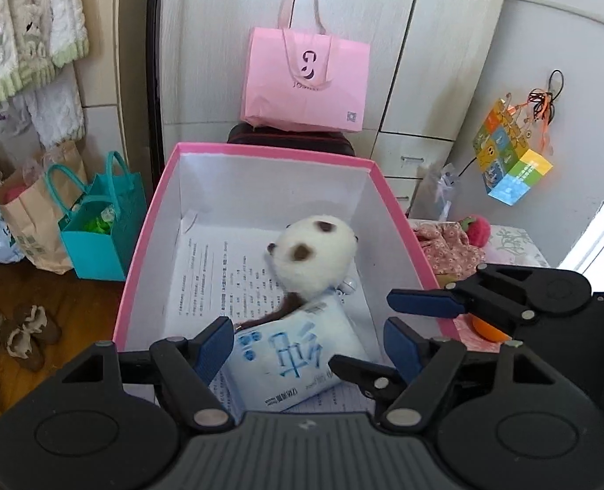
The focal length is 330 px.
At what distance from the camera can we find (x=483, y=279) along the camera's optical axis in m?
0.186

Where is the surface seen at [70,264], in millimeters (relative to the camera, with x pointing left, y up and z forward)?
(716, -58, 831)

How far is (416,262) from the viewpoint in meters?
0.244

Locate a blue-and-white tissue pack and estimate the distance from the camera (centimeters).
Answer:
[293, 357], 25.0 centimeters

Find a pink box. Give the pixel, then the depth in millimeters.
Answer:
(143, 247), 205 millimeters

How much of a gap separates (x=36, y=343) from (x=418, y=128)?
152.4 centimetres

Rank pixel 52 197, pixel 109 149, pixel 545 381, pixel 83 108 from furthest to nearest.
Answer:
pixel 109 149 → pixel 83 108 → pixel 52 197 → pixel 545 381

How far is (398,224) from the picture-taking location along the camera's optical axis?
0.902 feet

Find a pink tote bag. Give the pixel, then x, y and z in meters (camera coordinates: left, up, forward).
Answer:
(306,85), at (-0.011, 0.409, 0.771)

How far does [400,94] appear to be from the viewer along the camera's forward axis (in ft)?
3.156

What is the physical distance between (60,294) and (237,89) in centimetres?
92.8

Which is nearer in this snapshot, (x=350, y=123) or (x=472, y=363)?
(x=472, y=363)

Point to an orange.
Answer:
(489, 331)

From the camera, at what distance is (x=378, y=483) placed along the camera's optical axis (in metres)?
0.042

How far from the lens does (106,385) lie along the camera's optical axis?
6.3 centimetres

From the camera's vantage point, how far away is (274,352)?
0.816 ft

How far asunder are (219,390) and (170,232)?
14.9 centimetres

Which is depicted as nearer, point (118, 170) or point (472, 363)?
point (472, 363)

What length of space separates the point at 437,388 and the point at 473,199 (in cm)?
116.6

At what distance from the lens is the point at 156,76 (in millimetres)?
820

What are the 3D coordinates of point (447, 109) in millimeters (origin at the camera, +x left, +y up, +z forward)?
(-523, 489, 1029)
